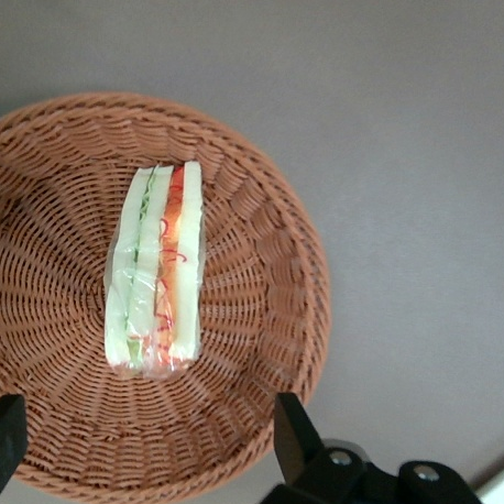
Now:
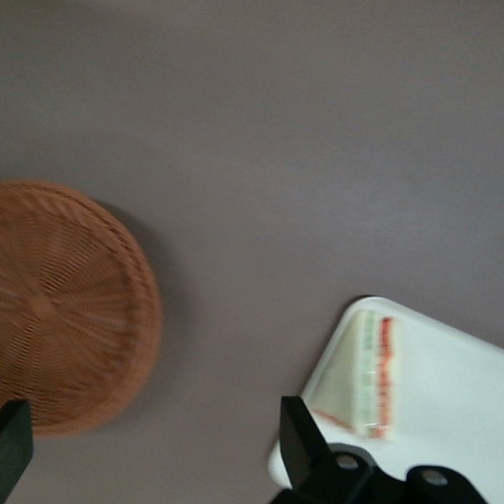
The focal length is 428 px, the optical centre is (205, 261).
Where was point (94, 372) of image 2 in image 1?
[157, 416]
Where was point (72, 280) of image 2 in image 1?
hidden
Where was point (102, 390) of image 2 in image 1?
[166, 450]
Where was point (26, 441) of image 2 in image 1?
on the gripper
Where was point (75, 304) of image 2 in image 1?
hidden
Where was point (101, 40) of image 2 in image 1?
out of view
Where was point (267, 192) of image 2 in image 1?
[497, 264]
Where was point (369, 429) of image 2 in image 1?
out of view
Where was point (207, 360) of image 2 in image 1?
hidden
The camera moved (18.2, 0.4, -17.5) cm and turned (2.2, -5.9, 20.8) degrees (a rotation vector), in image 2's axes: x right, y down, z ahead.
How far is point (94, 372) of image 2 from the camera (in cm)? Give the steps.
Match in image 1: (157, 416)
Lens distortion: small
Corrected for the turn = (157, 416) rotated by (-2.2, 5.9, -20.8) degrees = (262, 434)
Shift in x = 262 - 94 = 168 px
Pixels from centre = 262 - 205 = 57 px
Depth = (focal length · move right - pixels from centre · move ahead) / shift = (428 · 18.2 - 57 · (-17.5)) / 168 = (7789.6 - (-997.5)) / 168 = 8787.1 / 168 = 52.3 cm
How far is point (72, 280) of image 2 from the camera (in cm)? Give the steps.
Match in image 1: hidden, so can't triangulate
Depth ≈ 50.4 cm
